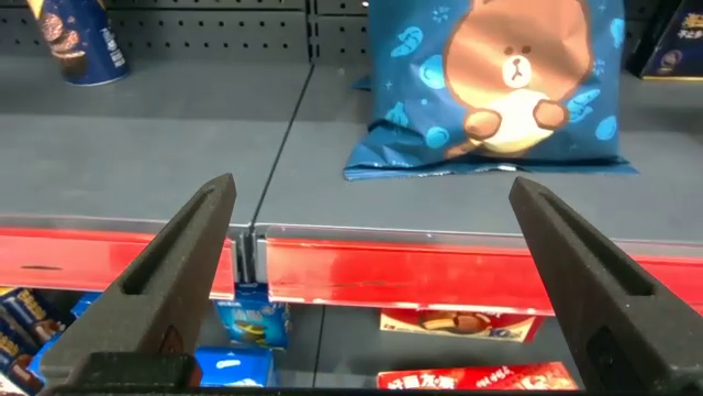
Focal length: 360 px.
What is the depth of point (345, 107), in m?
0.345
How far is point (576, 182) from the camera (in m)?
0.255
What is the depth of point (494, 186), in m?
0.251
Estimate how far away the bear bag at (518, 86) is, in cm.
23.0
